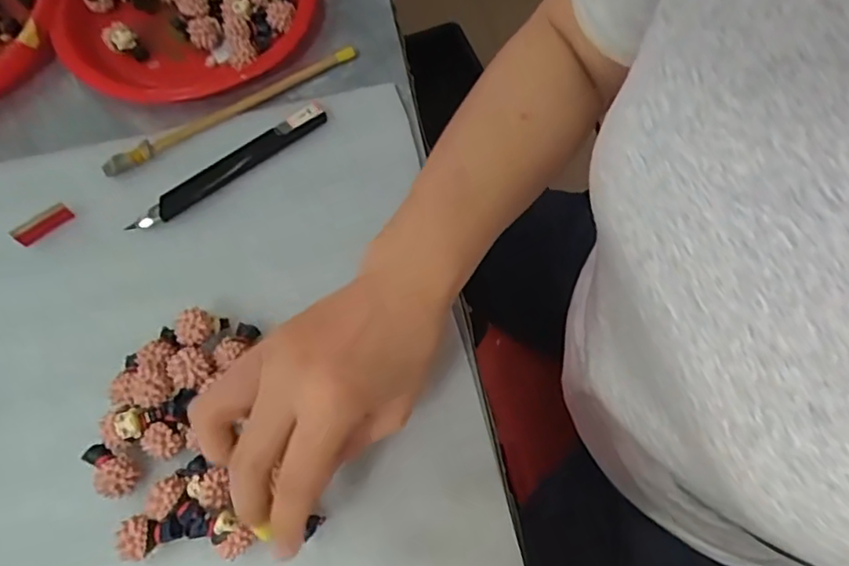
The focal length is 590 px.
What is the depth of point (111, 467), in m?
0.29
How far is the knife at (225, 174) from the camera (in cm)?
37.5
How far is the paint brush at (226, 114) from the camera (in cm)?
39.7
